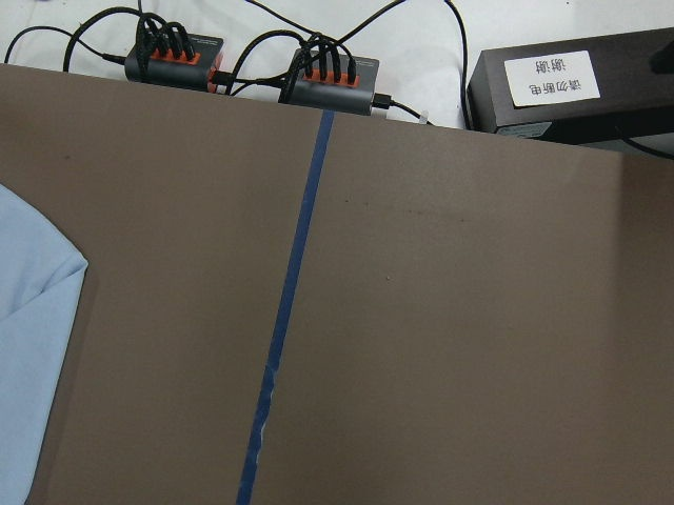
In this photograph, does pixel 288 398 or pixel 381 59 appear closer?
pixel 288 398

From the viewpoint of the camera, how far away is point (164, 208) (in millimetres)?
409

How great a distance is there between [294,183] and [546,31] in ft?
1.164

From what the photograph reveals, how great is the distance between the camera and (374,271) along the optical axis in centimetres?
38.9

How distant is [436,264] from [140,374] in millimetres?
248

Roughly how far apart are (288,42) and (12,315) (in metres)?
0.390

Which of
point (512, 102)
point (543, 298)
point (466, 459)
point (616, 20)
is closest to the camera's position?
point (466, 459)

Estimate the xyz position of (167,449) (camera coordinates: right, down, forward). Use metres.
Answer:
(-0.128, 0.150, 0.367)

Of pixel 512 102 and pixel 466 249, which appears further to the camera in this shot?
pixel 512 102

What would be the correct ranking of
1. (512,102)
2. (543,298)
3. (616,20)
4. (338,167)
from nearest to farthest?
(543,298) → (338,167) → (512,102) → (616,20)

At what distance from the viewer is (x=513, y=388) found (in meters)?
0.366

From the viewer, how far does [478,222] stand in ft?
1.294

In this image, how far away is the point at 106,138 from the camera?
425mm

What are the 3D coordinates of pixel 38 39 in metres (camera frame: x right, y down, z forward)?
(-0.354, -0.250, 0.572)

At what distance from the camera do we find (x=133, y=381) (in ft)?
1.246

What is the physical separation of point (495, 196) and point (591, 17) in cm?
30.4

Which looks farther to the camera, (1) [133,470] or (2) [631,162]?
(2) [631,162]

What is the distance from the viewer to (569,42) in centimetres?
46.2

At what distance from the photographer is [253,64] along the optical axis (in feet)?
1.801

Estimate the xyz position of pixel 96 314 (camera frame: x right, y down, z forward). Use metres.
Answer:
(-0.196, 0.051, 0.394)

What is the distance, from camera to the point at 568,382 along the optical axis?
36.5 cm

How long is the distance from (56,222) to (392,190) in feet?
0.934

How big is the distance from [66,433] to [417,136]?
1.203 feet
